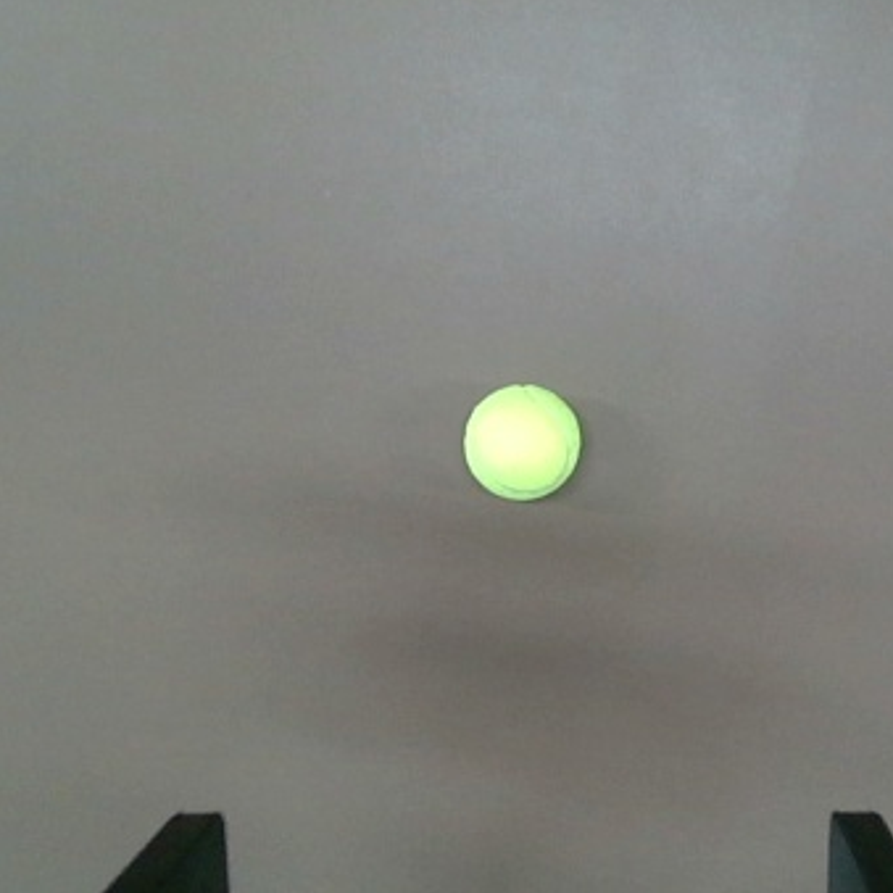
For the fingertips to be even with the yellow-green tennis ball, the arm must advance 0.403 metres.
To line the gripper up with the yellow-green tennis ball, it should move 0.032 metres left and 0.033 metres up.
